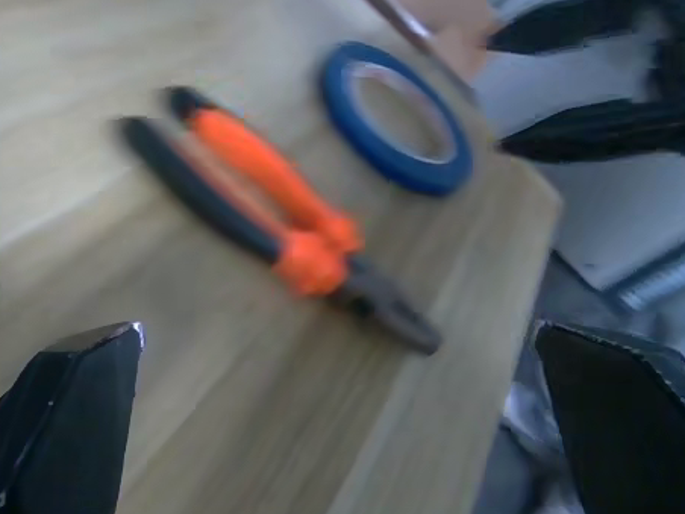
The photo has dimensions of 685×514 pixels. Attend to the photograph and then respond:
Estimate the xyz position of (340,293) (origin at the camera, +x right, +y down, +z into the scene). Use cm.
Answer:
(-0.1, 1.5, 24.7)

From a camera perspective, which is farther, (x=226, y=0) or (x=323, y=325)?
(x=226, y=0)

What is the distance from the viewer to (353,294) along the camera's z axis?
0.809 ft

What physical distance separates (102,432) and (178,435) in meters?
0.114

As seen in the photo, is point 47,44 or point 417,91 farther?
point 417,91

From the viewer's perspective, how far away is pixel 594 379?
9.0 cm

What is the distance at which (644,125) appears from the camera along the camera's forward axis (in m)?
0.265

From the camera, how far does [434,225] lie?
0.348 metres

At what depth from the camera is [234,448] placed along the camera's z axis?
19.7 cm

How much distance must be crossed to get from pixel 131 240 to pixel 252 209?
0.048 metres

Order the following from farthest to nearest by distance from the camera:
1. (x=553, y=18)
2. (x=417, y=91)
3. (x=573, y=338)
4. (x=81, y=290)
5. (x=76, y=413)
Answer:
(x=417, y=91), (x=553, y=18), (x=81, y=290), (x=573, y=338), (x=76, y=413)

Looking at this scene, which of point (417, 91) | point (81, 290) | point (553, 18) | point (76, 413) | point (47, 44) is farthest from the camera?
point (417, 91)

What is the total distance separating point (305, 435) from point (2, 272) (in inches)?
4.64

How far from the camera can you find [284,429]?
0.698 ft

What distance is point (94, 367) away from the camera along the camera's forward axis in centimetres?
7.7

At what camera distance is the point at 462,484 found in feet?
0.820

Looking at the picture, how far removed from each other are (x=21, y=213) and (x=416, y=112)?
0.281 m

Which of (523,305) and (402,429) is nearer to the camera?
(402,429)

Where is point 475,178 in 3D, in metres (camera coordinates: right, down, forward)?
(0.087, -0.052, 0.410)

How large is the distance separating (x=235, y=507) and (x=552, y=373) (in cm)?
12.3

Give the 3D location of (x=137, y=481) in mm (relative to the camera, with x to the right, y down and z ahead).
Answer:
(-61, 67, 171)

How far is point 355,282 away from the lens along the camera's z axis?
248mm

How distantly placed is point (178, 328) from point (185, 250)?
3.4 cm
